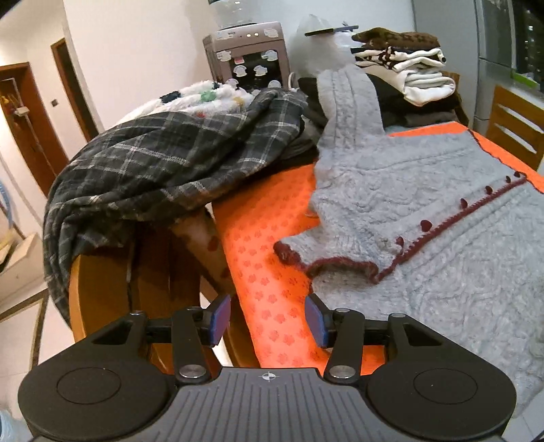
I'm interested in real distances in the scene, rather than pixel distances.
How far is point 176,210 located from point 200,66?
92.7cm

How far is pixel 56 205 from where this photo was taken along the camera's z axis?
0.838 ft

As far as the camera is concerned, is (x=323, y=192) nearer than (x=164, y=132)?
No

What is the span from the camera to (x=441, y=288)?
252mm

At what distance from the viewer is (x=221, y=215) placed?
452 millimetres

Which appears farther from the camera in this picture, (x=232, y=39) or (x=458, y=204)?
(x=232, y=39)

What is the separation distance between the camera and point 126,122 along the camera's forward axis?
1.033ft

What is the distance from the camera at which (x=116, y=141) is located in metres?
0.300

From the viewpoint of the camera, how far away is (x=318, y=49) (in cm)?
78.9

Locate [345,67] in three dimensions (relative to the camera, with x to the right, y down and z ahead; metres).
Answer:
(0.211, -0.474, 0.576)

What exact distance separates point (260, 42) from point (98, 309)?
0.973 m

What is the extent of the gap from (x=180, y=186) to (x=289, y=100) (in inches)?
10.64

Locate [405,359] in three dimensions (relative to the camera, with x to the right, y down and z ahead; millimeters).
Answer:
(39, 35, 60)

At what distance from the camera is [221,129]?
1.137ft

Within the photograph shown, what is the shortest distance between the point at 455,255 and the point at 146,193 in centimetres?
42.2

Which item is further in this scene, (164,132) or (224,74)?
(224,74)

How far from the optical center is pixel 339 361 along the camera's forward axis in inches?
2.57
